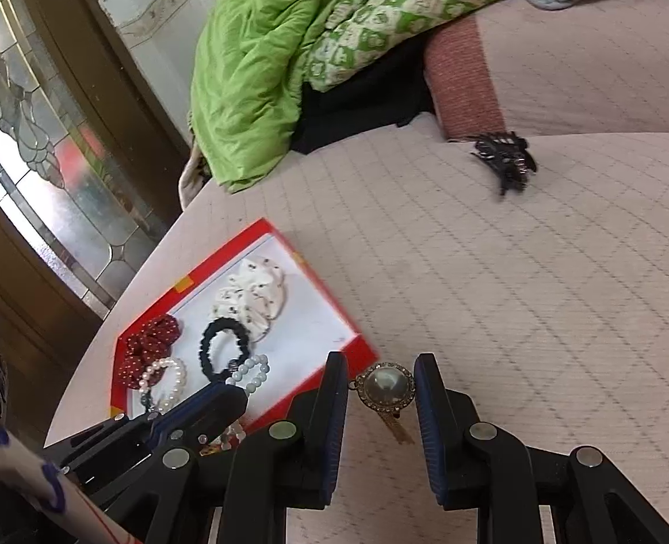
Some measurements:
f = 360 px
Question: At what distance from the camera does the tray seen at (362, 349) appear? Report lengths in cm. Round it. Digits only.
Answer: 23

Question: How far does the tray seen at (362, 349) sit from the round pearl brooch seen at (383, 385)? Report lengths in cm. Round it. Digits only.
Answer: 11

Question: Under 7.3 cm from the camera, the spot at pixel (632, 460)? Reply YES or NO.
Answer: NO

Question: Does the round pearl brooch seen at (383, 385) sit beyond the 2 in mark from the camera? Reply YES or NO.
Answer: YES

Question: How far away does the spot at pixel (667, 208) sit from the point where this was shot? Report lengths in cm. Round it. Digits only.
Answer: 20

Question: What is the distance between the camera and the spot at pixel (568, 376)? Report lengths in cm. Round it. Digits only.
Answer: 17

